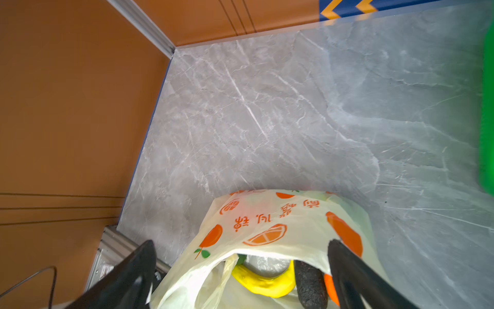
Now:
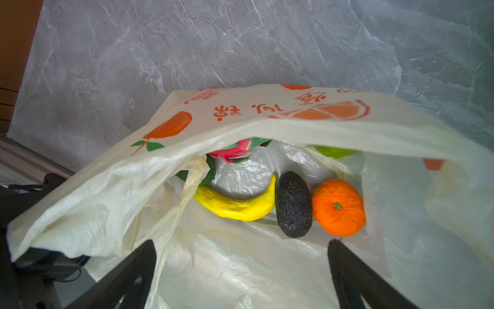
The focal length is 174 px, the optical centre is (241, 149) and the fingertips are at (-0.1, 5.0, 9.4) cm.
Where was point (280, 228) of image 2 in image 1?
[300, 304]
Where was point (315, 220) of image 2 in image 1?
[329, 297]
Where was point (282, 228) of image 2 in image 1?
[302, 304]
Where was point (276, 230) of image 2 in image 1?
[298, 307]
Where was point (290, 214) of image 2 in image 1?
[305, 291]
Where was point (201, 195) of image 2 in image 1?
[237, 273]
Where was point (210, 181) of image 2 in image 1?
[244, 261]
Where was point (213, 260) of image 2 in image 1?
out of view
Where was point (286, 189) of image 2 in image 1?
[299, 269]
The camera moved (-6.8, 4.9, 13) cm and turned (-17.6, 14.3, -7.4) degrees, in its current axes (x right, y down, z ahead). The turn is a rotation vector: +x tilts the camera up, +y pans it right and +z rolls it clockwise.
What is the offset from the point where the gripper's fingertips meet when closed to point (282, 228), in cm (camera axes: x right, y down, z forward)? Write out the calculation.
In image 1: (302, 304)
Lens distortion: small
Without the rotation = (302, 304) rotated by (17.6, -14.3, 7.4) degrees = (237, 226)
Shift in x = 237 - 282 = -45 px
Pixels from centre = 237 - 241 = -4 px
Depth = (focal length × move right - pixels from centre × move ahead) / shift = (174 × (-6.8) - (-4) × 13) / (-45) = (-1183.2 - (-52)) / (-45) = -1131.2 / (-45) = 25.1 cm
Right of the camera ≈ 6.0 cm
Down from the camera ≈ 10.7 cm
Offset = (right, down, depth) - fingertips = (6.0, 10.7, 25.1) - (-0.1, 5.0, 9.4) = (6.1, 5.7, 15.7) cm
Between the fingers? no
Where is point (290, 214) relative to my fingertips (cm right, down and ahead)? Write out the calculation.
In image 1: (305, 291)
Lens distortion: small
Without the rotation = (305, 291) rotated by (17.6, -14.3, 7.4) degrees = (241, 217)
Shift in x = 241 - 290 = -49 px
Pixels from centre = 241 - 241 = 0 px
Depth = (focal length × move right - pixels from centre × move ahead) / shift = (174 × (-6.8) - 0 × 13) / (-49) = (-1183.2 - 0) / (-49) = -1183.2 / (-49) = 24.1 cm
Right of the camera ≈ 6.8 cm
Down from the camera ≈ 8.6 cm
Offset = (right, down, depth) - fingertips = (6.8, 8.6, 24.1) - (-0.1, 5.0, 9.4) = (6.9, 3.6, 14.7) cm
Between the fingers? no
